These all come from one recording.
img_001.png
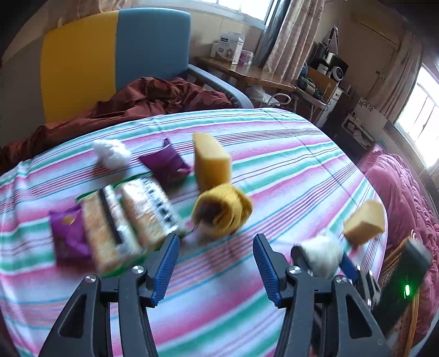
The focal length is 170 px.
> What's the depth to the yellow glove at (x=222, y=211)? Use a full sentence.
From where the picture was taken, the yellow glove at (x=222, y=211) is about 151 mm away.
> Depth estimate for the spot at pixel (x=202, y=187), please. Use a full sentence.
The distance from the camera to the spot at pixel (x=202, y=187) comes out to 215 mm.
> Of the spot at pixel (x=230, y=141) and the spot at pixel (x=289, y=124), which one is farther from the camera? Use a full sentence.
Between the spot at pixel (x=289, y=124) and the spot at pixel (x=230, y=141), the one lying at greater depth is the spot at pixel (x=289, y=124).
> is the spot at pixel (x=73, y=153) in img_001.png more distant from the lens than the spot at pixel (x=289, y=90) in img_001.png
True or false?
false
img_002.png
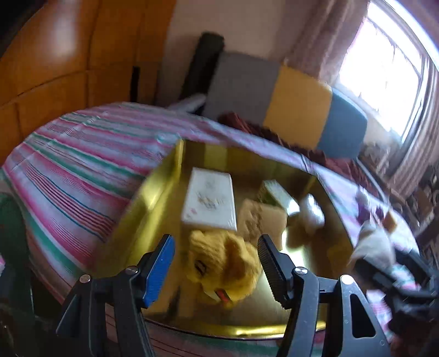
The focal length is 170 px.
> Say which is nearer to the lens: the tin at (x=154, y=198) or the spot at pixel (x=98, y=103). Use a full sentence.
Looking at the tin at (x=154, y=198) and the spot at pixel (x=98, y=103), the camera sits closer to the tin at (x=154, y=198).
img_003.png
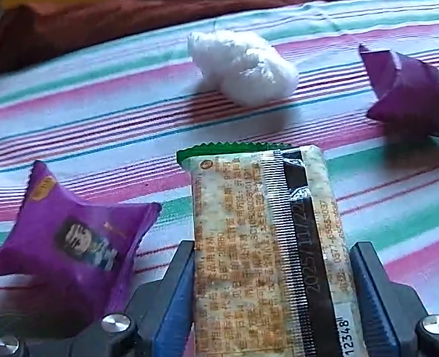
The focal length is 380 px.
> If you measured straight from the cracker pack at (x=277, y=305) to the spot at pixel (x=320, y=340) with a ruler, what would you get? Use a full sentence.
The Euclidean distance from the cracker pack at (x=277, y=305) to the spot at pixel (x=320, y=340) measures 16 mm.
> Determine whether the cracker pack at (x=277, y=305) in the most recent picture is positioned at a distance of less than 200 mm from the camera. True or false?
true
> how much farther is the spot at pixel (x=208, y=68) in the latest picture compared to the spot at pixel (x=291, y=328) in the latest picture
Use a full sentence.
Seen from the camera, the spot at pixel (x=208, y=68) in the latest picture lies further off than the spot at pixel (x=291, y=328) in the latest picture by about 118 mm.
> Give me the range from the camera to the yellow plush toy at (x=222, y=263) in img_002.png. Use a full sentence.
The yellow plush toy at (x=222, y=263) in img_002.png lies at roughly 118 mm from the camera.
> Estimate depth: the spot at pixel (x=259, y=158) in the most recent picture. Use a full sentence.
The depth at the spot at pixel (x=259, y=158) in the most recent picture is 131 mm.
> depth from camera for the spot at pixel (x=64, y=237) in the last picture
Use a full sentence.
The picture puts the spot at pixel (x=64, y=237) in the last picture at a depth of 131 mm.
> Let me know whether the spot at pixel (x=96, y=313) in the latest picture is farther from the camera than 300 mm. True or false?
false
